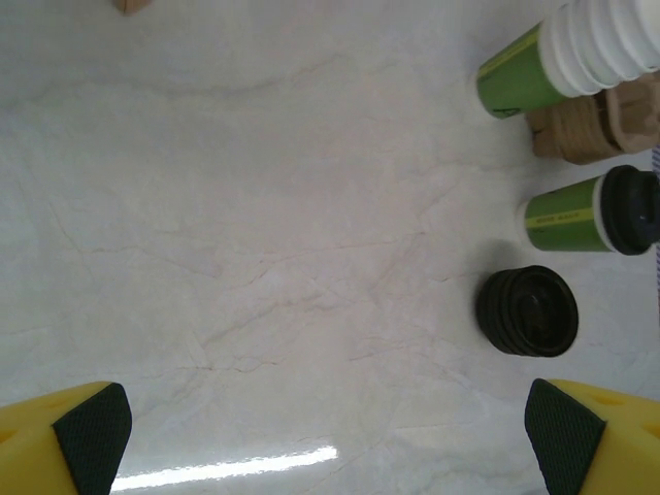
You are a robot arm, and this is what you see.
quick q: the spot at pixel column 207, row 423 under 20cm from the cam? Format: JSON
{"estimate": false}
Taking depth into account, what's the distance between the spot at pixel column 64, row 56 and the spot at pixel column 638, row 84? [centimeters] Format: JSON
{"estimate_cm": 56.1}
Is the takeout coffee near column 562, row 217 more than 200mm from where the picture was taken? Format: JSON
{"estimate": true}
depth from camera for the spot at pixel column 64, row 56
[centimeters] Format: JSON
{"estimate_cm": 27.0}
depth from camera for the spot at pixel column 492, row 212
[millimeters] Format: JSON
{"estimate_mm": 457}
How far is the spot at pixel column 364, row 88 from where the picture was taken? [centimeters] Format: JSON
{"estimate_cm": 38.7}
